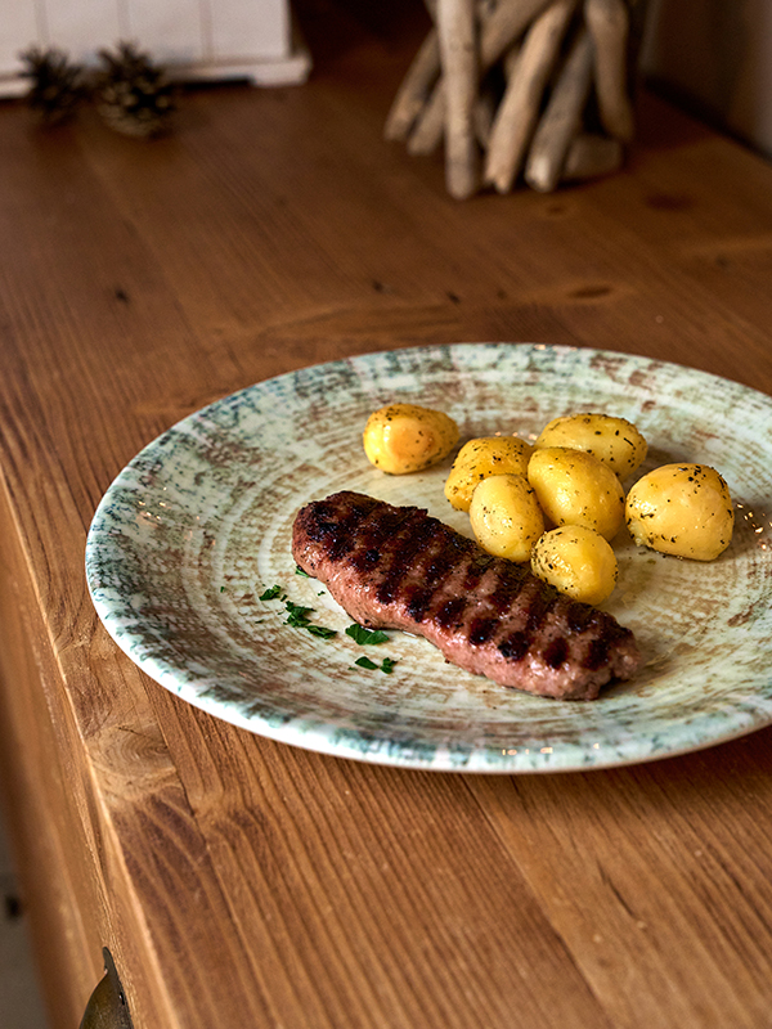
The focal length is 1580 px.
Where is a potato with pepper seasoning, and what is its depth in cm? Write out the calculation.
Pixel: (682, 511)
Edge pixels: (627, 499), (734, 524)
Size in the image = √((734 − 627)² + (524 − 499)²) = 110 px
Physical size ≈ 3.9 cm
Depth = focal length × physical size / size in the image = 1580 × 3.9 / 110 = 56.0 cm
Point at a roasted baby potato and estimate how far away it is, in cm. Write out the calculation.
Pixel: (598, 440)
Edge pixels: (546, 426), (646, 452)
Size in the image = √((646 − 546)² + (452 − 426)²) = 103 px
Physical size ≈ 3.9 cm
Depth = focal length × physical size / size in the image = 1580 × 3.9 / 103 = 59.8 cm
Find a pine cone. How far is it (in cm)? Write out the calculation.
Pixel: (133, 93)
Edge pixels: (115, 53), (153, 135)
Size in the image = √((153 − 115)² + (135 − 53)²) = 90 px
Physical size ≈ 5.9 cm
Depth = focal length × physical size / size in the image = 1580 × 5.9 / 90 = 103.6 cm
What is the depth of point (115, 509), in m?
0.569
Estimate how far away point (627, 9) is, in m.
0.879
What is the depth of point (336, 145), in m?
1.010
